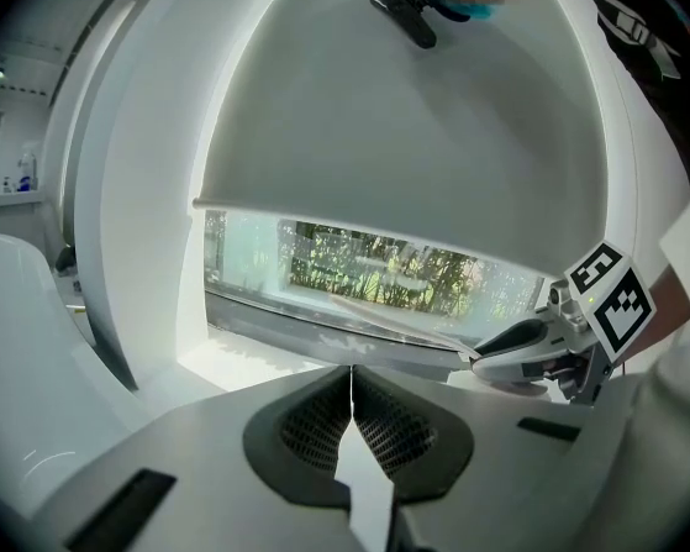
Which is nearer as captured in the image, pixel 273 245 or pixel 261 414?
pixel 261 414

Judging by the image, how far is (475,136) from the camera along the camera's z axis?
192 millimetres

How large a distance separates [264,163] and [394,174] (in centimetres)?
19.8

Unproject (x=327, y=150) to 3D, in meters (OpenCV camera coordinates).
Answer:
(-0.026, -0.179, 0.235)

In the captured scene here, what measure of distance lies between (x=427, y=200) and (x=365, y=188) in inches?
3.32

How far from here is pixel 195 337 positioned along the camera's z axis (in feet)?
1.17

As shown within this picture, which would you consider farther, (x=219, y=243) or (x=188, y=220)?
(x=219, y=243)

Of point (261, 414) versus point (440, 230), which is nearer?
point (261, 414)

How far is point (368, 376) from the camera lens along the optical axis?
0.09 meters

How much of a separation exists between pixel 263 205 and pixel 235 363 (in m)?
0.36

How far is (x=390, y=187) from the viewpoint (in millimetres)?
230

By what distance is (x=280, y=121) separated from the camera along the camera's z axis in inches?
9.37

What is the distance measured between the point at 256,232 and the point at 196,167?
15.33 inches

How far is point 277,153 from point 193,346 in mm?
438

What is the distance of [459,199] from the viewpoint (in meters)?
0.21

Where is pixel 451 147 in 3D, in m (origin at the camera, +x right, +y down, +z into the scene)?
(0.144, -0.177, 0.203)

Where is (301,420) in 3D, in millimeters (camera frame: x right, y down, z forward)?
(-18, 59, 64)

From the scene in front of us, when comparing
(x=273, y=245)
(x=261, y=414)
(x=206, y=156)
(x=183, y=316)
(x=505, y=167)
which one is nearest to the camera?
(x=261, y=414)

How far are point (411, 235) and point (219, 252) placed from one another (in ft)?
2.39

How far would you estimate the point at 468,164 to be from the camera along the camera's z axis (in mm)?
203

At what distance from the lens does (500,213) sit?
20.6 centimetres

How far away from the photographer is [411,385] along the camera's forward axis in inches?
3.07

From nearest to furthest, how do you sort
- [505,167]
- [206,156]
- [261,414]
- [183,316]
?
[261,414]
[505,167]
[206,156]
[183,316]
